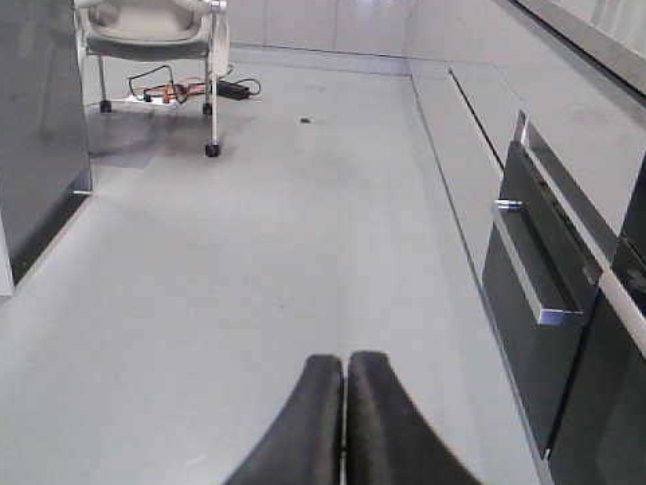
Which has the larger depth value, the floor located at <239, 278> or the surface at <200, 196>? The surface at <200, 196>
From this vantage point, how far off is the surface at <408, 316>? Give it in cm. Approx. 173.7 cm
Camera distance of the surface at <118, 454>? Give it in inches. Approx. 50.6 in
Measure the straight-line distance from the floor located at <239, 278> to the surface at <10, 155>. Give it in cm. Approx. 65.1 cm
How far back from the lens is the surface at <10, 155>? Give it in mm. Approx. 1673 mm
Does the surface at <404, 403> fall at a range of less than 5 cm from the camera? Nope
